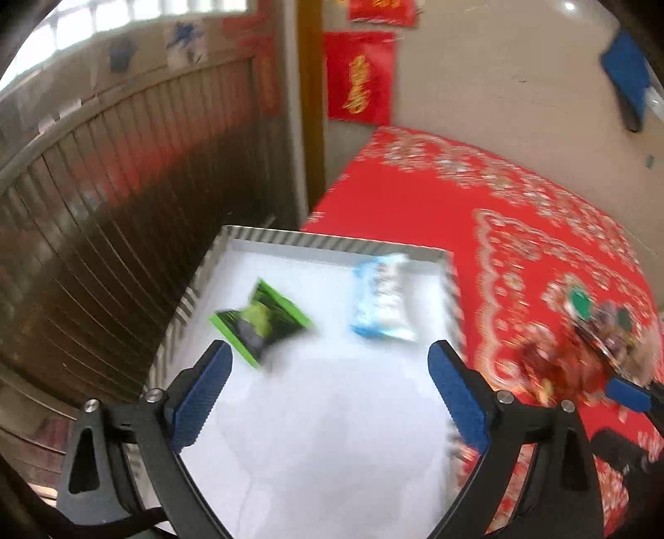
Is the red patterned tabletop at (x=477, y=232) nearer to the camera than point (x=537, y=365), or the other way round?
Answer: point (x=537, y=365)
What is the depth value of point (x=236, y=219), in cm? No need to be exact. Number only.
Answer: 50
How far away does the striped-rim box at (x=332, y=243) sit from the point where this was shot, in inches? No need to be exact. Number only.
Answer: 9
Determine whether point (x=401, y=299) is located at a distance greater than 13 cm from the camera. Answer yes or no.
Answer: Yes
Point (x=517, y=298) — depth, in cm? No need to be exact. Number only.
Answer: 23
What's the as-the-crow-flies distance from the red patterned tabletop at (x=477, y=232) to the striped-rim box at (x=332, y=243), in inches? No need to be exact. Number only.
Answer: 8
